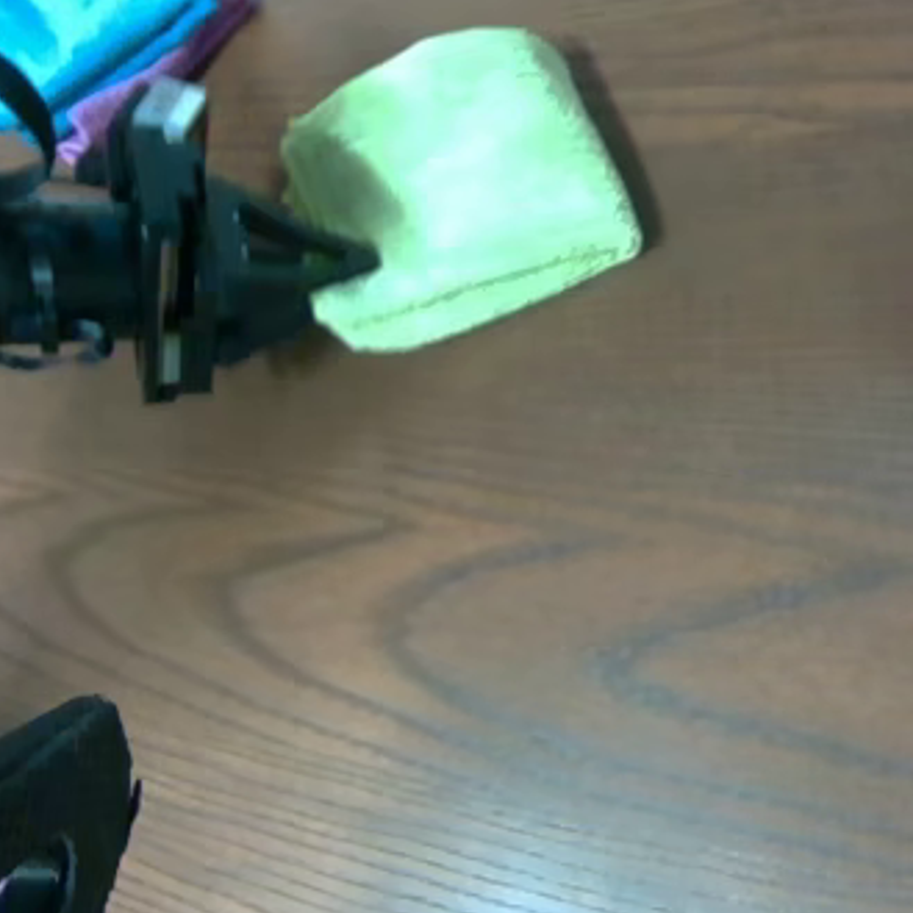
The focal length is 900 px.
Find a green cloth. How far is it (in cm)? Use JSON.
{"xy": [445, 162], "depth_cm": 38.9}
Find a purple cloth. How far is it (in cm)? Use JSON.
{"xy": [231, 6], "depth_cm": 55.3}
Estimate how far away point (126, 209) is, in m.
0.335
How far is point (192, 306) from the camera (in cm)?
34.2
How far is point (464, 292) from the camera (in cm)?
37.6
